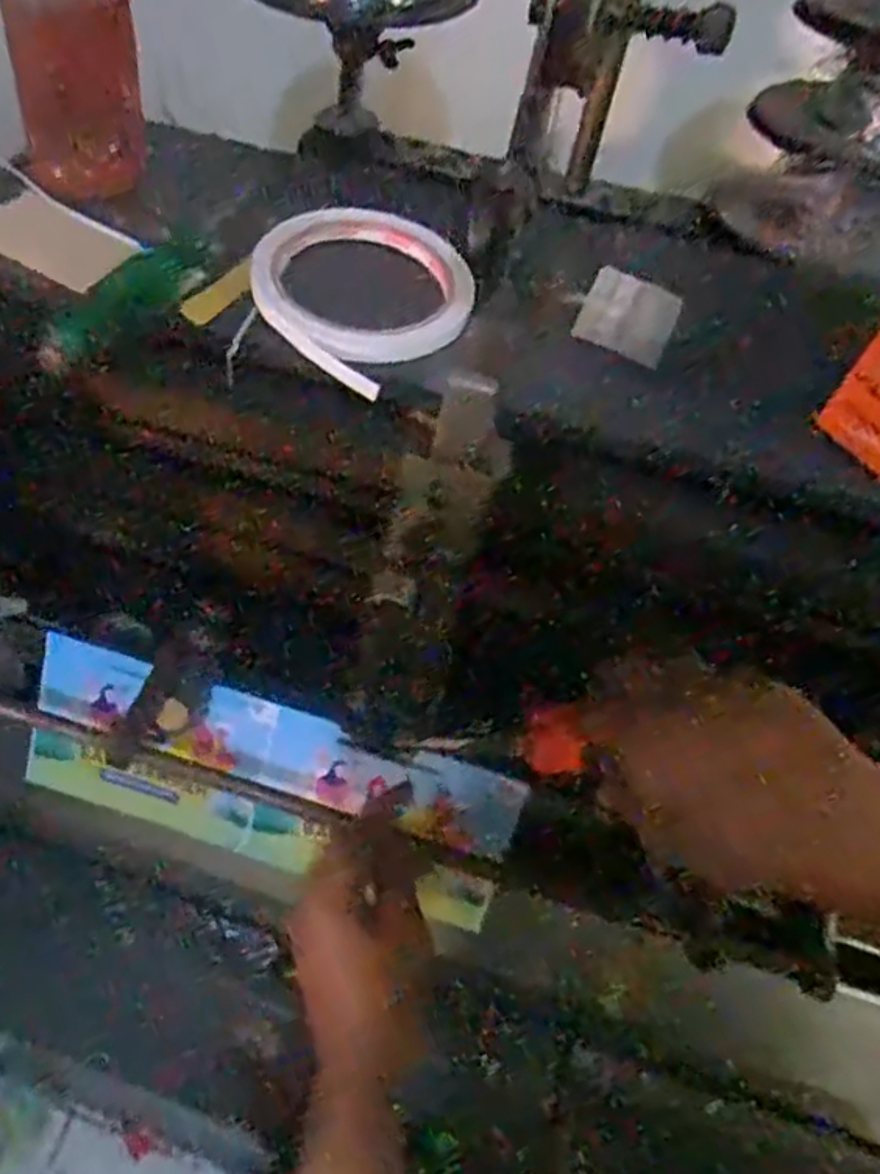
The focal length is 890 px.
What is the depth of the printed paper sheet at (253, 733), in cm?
56.4
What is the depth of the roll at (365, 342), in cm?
39.8
